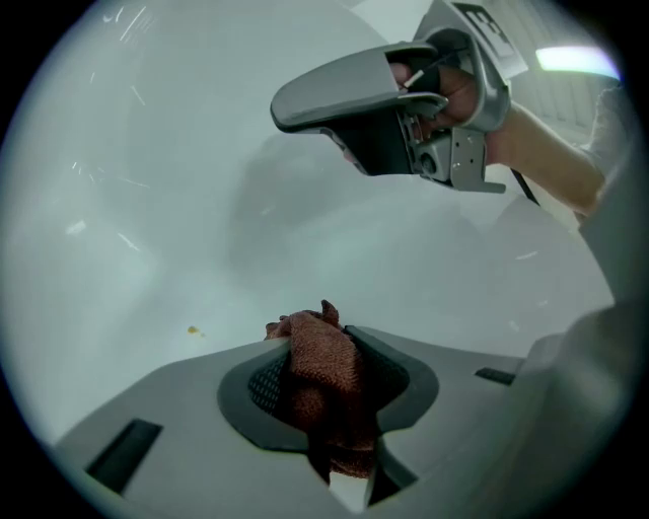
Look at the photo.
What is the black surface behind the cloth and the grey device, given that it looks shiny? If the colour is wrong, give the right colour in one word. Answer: White
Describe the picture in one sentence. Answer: A gripper holds a bunched reddish-brown cloth in front of a glossy white surface, while a hand at the upper right holds another grey device.
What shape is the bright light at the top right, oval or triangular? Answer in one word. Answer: Oval
Please give distance of the reddish-brown cloth at x=325, y=390 from the spot at x=284, y=350. No need to be exact. Tell me briefly. Answer: Best guess: 3 centimetres.
Is the reddish-brown cloth at x=325, y=390 more than 10 centimetres from where the picture was taken? True or false? Answer: false
